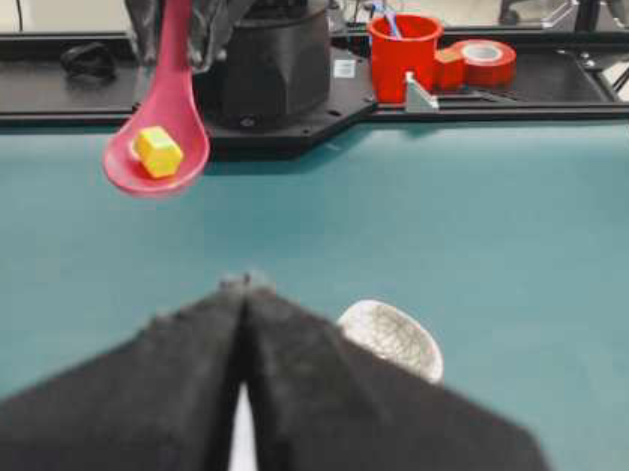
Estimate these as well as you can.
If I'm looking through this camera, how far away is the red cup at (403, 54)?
0.839 m

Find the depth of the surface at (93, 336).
0.576 m

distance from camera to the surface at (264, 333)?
0.095 m

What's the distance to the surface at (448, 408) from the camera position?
0.073 m

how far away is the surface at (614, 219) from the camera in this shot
0.702 m

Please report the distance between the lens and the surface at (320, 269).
0.640 m

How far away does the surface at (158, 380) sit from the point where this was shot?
0.077 m

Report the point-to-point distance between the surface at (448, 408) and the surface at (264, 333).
0.027 m

